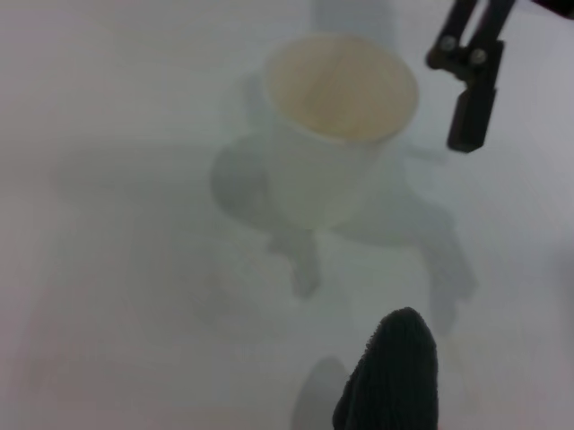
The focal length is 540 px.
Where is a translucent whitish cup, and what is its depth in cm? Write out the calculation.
Pixel: (342, 96)
Edge pixels: (337, 34), (347, 217)
Size in pixels = sqrt((347 - 337)^2 + (217 - 34)^2) = 183 px
True size ≈ 9.4 cm
Distance = focal length * true size / size in pixels = 540 * 9.4 / 183 = 27.7 cm
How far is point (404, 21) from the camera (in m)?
0.411
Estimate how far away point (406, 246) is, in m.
0.295
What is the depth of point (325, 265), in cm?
28.3
